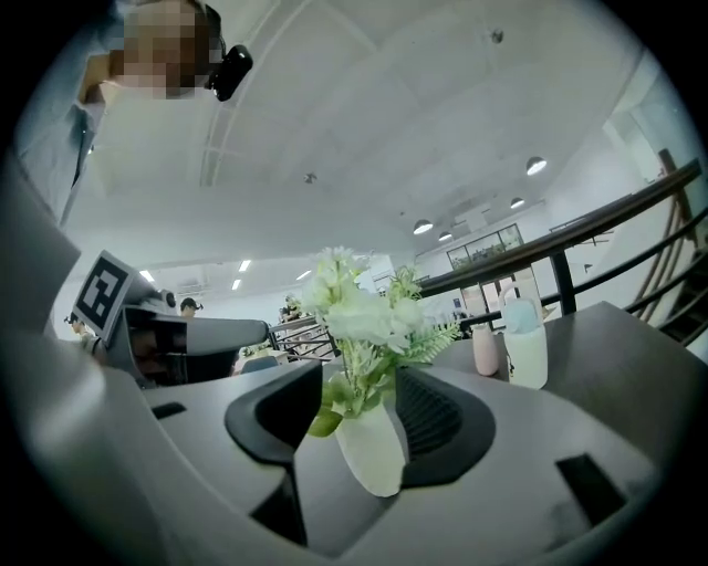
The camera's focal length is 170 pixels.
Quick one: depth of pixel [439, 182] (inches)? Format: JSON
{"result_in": 155.1}
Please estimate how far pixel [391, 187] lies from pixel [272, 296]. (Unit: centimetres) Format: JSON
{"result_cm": 542.5}
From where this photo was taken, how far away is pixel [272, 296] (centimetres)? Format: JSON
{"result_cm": 592.2}
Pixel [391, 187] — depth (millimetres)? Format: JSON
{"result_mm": 3810}
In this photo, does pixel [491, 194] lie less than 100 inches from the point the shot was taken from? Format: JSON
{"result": false}
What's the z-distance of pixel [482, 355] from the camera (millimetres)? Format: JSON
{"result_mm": 329}
